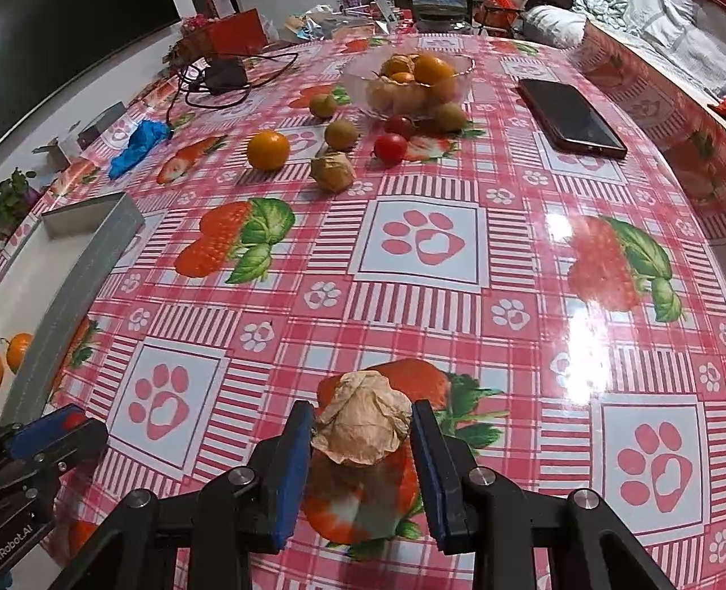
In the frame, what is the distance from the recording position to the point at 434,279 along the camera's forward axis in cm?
17.9

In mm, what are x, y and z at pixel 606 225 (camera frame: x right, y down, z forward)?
(159, -49, 186)

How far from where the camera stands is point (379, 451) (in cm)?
10.4

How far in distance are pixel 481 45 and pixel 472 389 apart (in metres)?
0.566

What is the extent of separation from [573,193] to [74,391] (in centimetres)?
37.1

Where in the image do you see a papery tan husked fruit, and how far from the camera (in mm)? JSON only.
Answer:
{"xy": [362, 427], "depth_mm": 102}

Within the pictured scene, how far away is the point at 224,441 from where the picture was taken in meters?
0.142

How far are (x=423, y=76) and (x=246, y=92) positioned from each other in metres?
0.310

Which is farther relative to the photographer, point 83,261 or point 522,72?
point 522,72

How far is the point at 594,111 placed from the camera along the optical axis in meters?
0.268

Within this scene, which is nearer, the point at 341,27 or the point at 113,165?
the point at 113,165

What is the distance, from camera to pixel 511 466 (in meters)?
0.120

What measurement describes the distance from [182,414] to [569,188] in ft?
0.926

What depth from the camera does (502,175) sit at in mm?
227

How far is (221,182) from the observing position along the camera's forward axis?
27.7 centimetres

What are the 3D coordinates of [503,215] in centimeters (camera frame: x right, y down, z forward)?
(8.7, -5.1, 20.2)

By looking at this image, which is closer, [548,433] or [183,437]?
[548,433]

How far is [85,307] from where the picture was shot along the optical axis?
21.1cm
